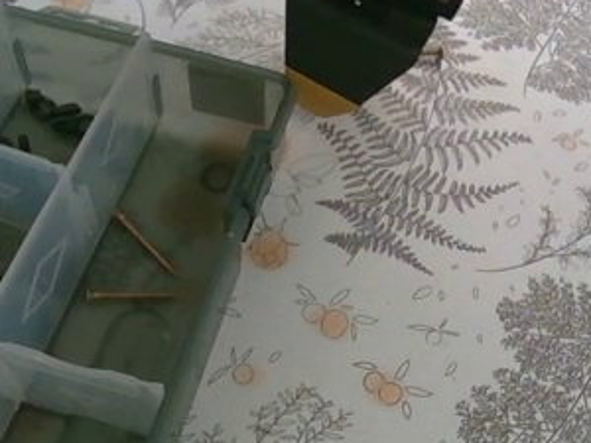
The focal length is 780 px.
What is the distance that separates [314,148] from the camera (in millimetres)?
371

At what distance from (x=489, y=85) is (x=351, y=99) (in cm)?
10.6

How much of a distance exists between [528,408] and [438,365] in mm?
40

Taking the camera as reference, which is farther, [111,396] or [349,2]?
[349,2]

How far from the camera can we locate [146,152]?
0.36m

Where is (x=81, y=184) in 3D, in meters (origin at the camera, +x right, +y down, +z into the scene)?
(-0.081, -0.014, 0.300)

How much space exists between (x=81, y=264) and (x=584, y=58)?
28.2cm

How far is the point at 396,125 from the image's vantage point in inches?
15.01

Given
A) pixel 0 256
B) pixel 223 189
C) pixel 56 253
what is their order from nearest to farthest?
pixel 56 253
pixel 0 256
pixel 223 189

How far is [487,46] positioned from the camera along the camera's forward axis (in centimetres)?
41.5

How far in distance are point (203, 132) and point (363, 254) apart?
0.309 ft

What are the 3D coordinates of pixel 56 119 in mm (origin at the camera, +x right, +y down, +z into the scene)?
(-109, -47, 364)

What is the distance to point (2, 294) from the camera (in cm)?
25.9

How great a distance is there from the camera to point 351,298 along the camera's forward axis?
12.92 inches

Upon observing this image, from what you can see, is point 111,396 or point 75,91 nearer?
point 111,396

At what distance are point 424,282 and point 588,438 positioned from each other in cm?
9.1

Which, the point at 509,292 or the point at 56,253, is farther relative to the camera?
the point at 509,292

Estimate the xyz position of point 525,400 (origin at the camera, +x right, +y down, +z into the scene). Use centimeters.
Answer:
(9.3, 7.3, 30.7)

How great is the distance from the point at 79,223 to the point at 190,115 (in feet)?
0.27

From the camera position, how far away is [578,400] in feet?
1.01

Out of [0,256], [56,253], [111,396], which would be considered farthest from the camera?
[0,256]

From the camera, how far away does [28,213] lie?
31.8 centimetres

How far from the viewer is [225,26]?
0.41 meters
